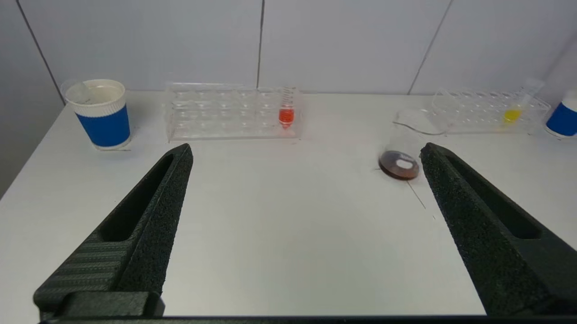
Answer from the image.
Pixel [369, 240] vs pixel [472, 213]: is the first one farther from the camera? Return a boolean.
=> true
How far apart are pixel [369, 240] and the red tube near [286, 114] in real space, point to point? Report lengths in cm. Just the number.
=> 25.9
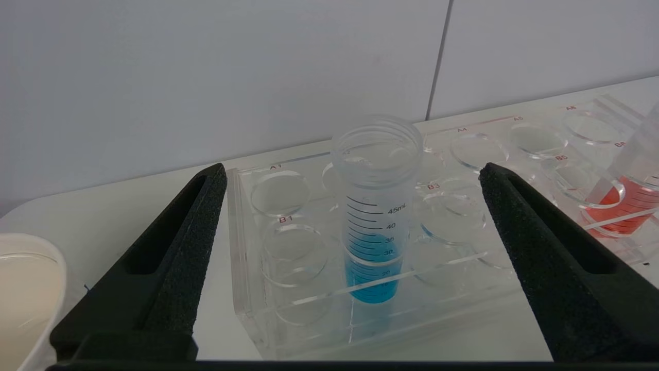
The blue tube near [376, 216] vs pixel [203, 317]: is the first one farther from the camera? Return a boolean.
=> false
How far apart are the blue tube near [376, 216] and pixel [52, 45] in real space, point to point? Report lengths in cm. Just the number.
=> 22.3
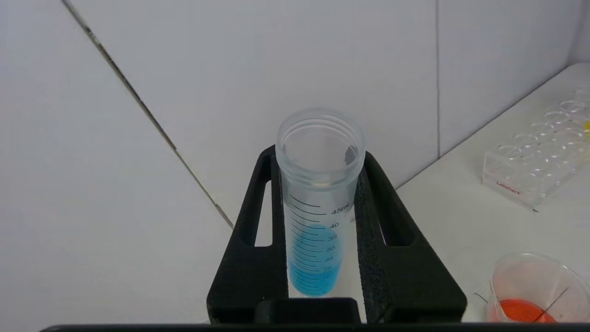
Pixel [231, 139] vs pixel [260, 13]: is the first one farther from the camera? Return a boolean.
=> true
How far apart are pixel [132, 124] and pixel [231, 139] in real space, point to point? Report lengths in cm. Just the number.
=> 10.5
